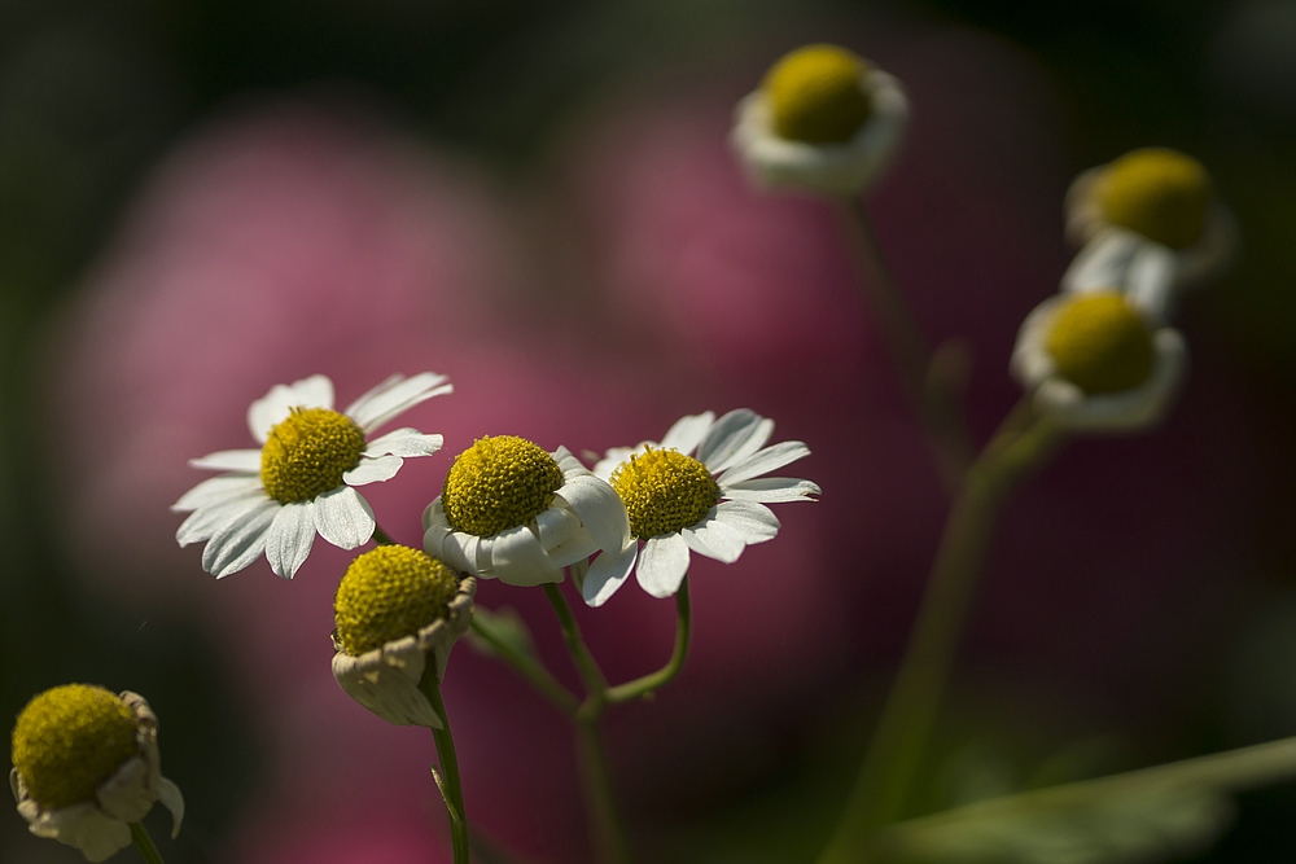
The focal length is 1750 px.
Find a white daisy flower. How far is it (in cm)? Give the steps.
Pixel: (303, 473)
Edge pixels: (182, 543), (443, 377)
Span in the image = sqrt((443 - 182)^2 + (543 - 377)^2) = 309 px
True span: about 2.0 cm
Distance = focal length * true span / span in the image = 1750 * 2.0 / 309 = 11.3 cm
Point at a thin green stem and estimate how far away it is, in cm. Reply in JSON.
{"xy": [670, 666], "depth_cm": 11.4}
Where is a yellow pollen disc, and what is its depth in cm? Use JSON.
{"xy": [71, 742], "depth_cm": 10.2}
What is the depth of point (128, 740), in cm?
10.4
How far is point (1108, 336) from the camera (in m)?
0.15
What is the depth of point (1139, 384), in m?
0.15
